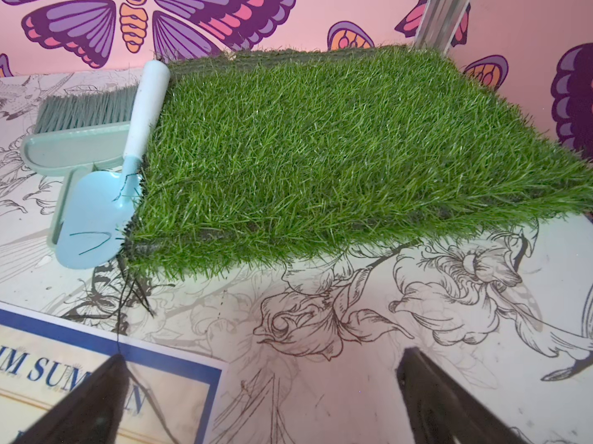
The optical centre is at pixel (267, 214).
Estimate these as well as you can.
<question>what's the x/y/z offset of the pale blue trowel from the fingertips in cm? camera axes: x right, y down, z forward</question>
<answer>(-12.8, -6.0, 12.7)</answer>
